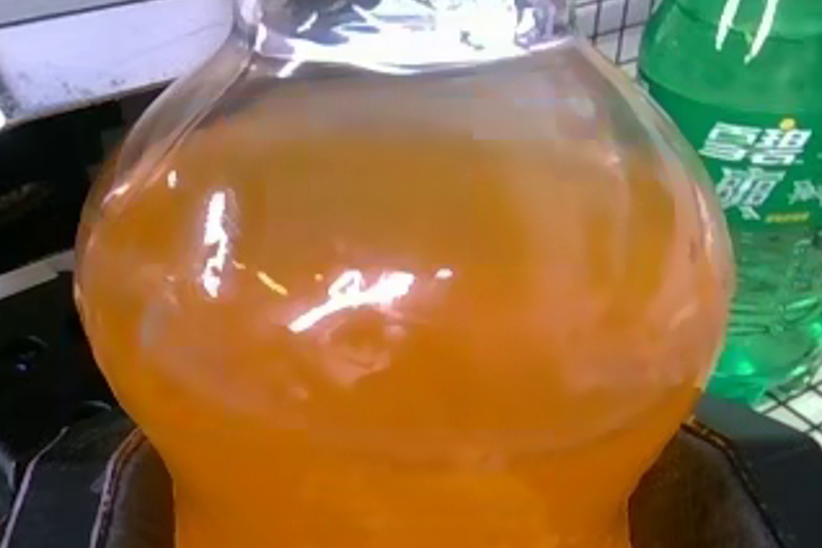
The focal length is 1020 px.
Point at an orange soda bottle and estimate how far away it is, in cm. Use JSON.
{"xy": [407, 270], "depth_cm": 7.2}
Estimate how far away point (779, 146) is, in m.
0.237
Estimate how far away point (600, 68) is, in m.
0.079
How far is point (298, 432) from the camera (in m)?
0.074
